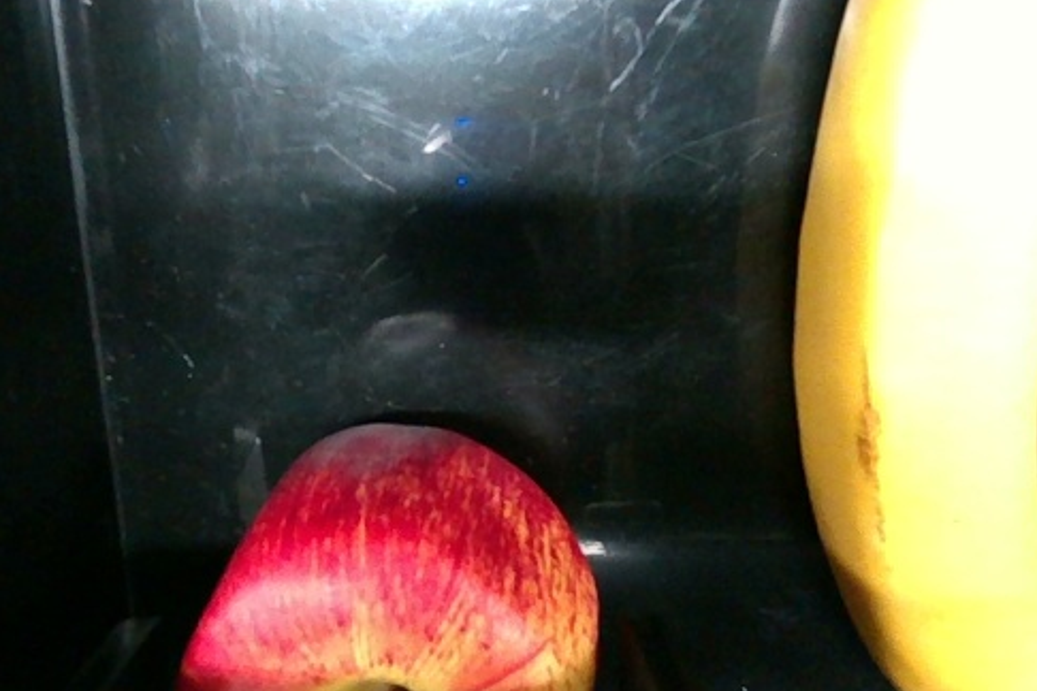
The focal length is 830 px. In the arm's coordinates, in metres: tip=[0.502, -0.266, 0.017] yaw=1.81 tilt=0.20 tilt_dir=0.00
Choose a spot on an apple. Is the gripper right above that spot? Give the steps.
Apple: at (387, 668)
Where the gripper would land: (396, 639)
Gap right in the picture ≈ 0.004 m
Gap up in the picture ≈ 0.028 m, after correcting for the viewing angle (in raw pixels, the point is below the landing spot)
Picture right, in the arm's axes = (cos(yaw), sin(yaw)) = (cos(1.81), sin(1.81)) = (-0.237, 0.972)
Picture up, in the arm's axes = (-sin(yaw), cos(yaw)) = (-0.972, -0.237)
Move = gap right × picture right + gap up × picture up = 0.004 × (-0.237, 0.972) + 0.028 × (-0.972, -0.237) = (-0.028, -0.003) m
Goal = tip + move = (0.502, -0.266) + (-0.028, -0.003) = (0.474, -0.269) m
Length of the move = √((-0.028)² + (-0.003)²) = 0.028 m
Lined up (within 0.02 m)? 0.028 ≥ 0.02, so no
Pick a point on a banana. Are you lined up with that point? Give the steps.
Banana: at (980, 30)
Where the gripper would land: (396, 639)
Gap right in the picture ≈ 0.089 m
Gap up in the picture ≈ 0.111 m
Picture right, in the arm's axes = (cos(yaw), sin(yaw)) = (cos(1.81), sin(1.81)) = (-0.237, 0.972)
Picture up, in the arm's axes = (-sin(yaw), cos(yaw)) = (-0.972, -0.237)
Move = gap right × picture right + gap up × picture up = 0.089 × (-0.237, 0.972) + 0.111 × (-0.972, -0.237) = (-0.129, 0.060) m
Goal = tip + move = (0.502, -0.266) + (-0.129, 0.060) = (0.373, -0.206) m
Length of the move = √((-0.129)² + 0.060²) = 0.142 m
Lined up (within 0.02 m)? 0.142 ≥ 0.02, so no
